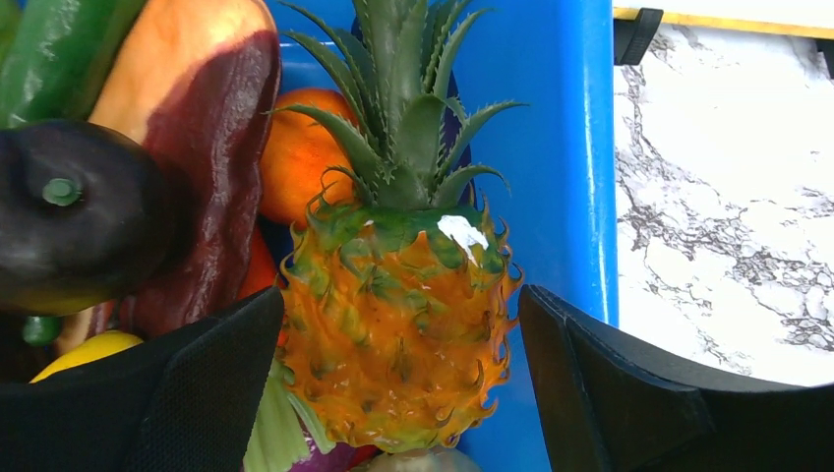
The distance separating the food at [400, 280] from the fingertips is 1.0 cm.
